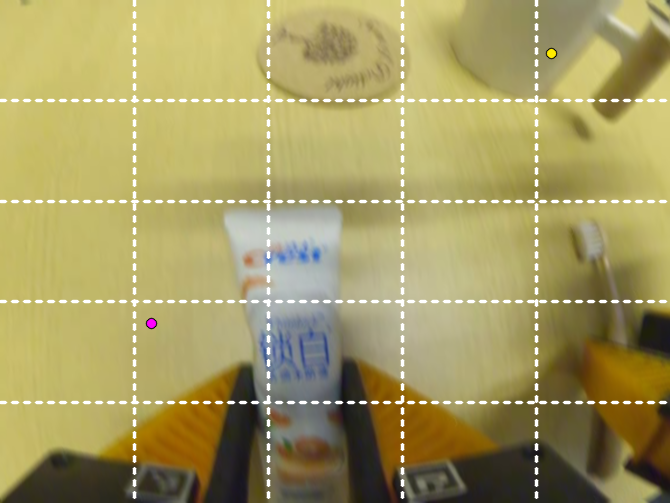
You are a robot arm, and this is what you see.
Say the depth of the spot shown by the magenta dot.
About 138mm.
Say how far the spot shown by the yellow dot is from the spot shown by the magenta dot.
About 247mm.
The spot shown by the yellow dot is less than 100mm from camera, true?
No.
